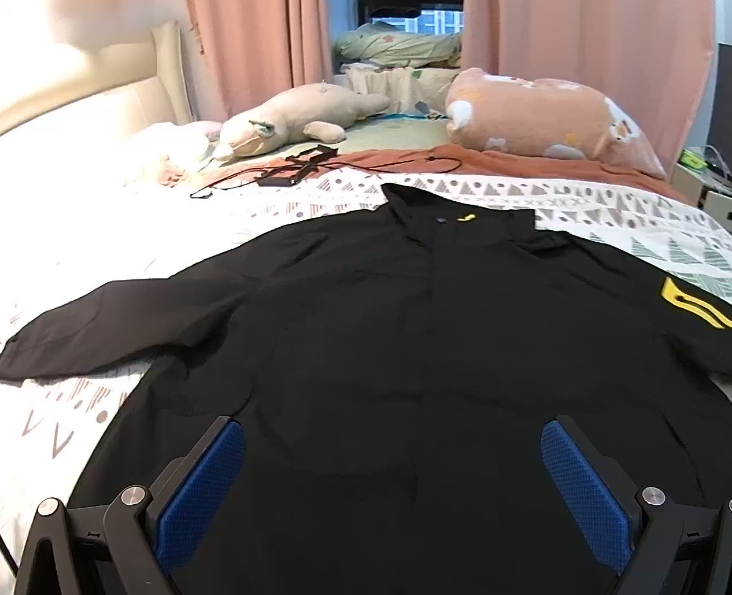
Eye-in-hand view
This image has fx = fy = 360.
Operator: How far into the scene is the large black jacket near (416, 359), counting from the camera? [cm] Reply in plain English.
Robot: I'd say 28.8 cm.
